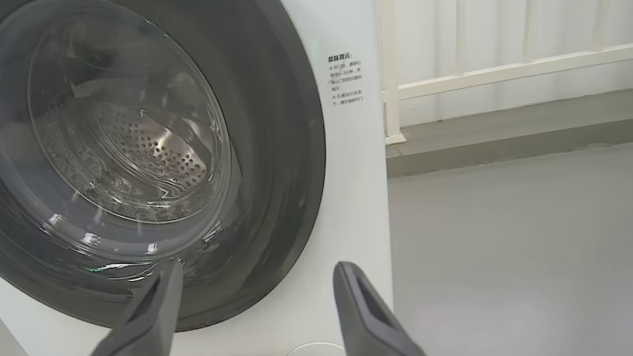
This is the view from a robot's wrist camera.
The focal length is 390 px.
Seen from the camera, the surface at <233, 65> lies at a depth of 0.33 m.
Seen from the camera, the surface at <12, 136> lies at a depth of 0.40 m.
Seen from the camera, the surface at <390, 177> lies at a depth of 1.20 m.
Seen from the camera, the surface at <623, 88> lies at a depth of 1.38 m.
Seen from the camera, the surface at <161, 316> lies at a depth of 0.08 m.
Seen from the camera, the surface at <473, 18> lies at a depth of 1.20 m.
